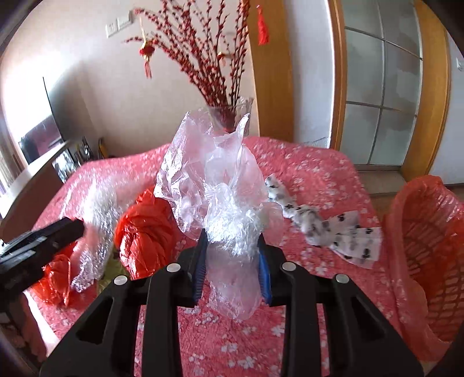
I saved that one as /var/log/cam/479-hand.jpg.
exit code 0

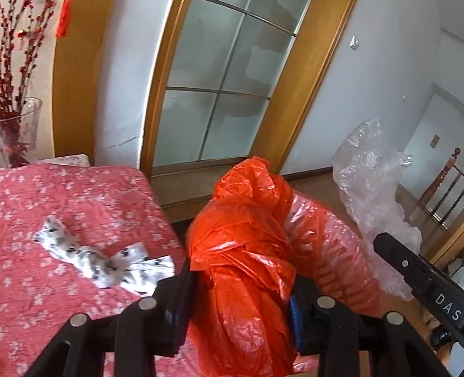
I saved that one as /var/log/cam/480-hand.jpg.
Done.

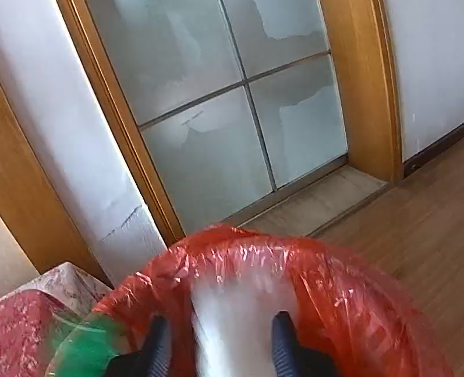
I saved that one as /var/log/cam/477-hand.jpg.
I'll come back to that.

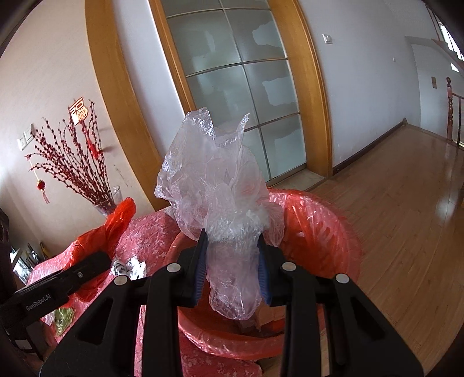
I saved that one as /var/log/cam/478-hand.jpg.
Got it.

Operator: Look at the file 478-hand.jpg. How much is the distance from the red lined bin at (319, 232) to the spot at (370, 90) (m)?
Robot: 2.033
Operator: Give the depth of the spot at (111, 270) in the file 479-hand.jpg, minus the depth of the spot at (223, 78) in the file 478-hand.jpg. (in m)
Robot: -0.925
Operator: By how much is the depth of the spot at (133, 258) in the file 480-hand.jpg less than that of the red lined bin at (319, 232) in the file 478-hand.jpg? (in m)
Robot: 0.070
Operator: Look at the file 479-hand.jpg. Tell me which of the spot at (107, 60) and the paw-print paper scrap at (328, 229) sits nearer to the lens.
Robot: paw-print paper scrap at (328, 229)
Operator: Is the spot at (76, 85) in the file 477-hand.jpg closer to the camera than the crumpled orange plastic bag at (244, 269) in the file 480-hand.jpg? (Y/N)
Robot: N.
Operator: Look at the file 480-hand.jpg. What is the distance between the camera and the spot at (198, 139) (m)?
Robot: 1.473
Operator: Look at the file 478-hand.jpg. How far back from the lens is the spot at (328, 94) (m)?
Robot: 1.094
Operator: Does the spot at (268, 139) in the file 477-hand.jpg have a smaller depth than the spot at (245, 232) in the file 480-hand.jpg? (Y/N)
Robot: N.
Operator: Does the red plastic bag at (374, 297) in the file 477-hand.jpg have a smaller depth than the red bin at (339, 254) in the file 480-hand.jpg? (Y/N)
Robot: Y.
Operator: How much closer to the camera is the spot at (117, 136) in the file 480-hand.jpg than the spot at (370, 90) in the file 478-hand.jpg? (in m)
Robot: 0.456
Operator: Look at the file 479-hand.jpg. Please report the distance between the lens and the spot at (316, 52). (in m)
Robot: 0.514
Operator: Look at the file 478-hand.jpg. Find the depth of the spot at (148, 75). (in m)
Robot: 0.667
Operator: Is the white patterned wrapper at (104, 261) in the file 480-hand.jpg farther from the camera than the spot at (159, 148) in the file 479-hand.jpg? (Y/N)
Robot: N.
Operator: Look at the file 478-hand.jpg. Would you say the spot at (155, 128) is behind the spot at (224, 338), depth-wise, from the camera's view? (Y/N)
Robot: Y.
